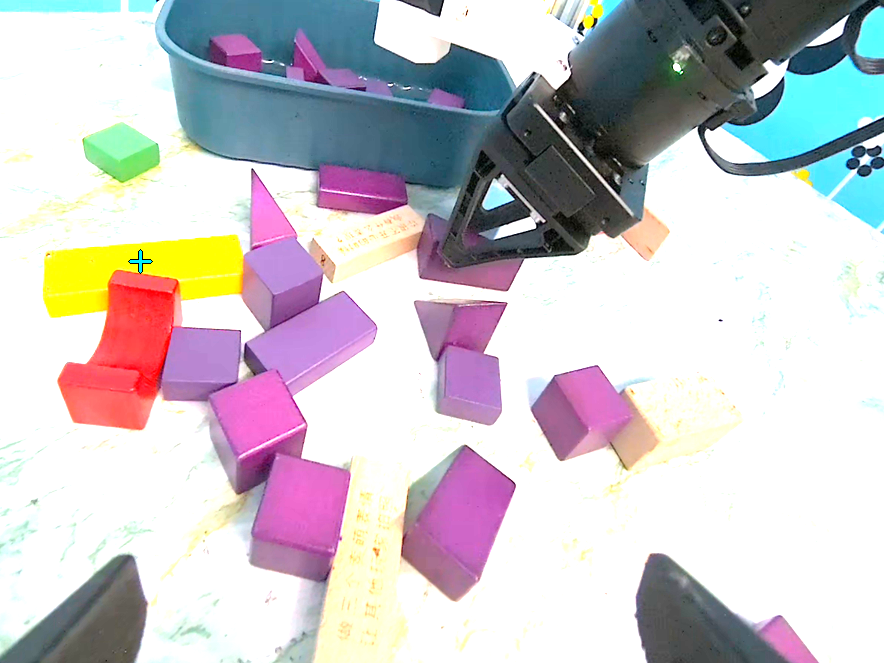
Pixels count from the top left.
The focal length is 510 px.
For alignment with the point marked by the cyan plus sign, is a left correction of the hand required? yes
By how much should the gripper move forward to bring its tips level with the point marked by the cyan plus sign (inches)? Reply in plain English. The remaining forward travel before the fingers are even with the point marked by the cyan plus sign is 6.7 inches.
